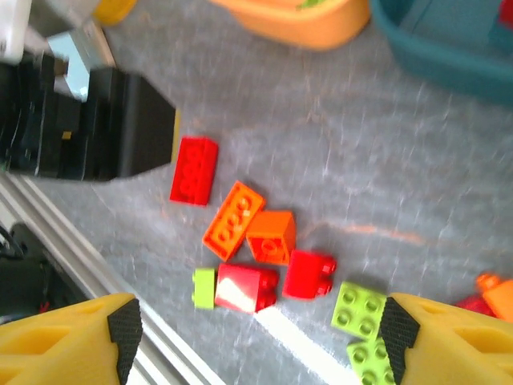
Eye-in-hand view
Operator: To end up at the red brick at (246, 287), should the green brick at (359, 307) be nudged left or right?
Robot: Left
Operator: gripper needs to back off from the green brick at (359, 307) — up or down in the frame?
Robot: Up
